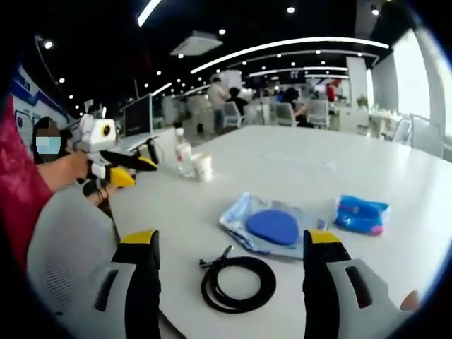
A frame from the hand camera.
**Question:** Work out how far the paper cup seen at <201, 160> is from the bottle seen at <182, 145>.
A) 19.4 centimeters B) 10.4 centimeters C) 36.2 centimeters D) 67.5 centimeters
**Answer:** B)

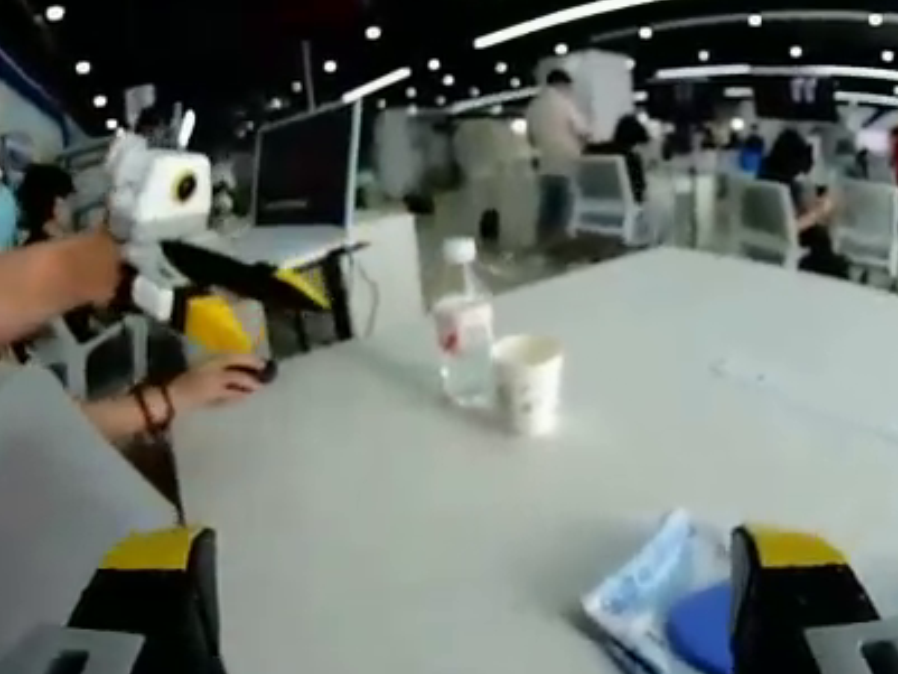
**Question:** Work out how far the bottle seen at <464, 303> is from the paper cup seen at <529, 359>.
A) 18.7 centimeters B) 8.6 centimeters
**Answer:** B)

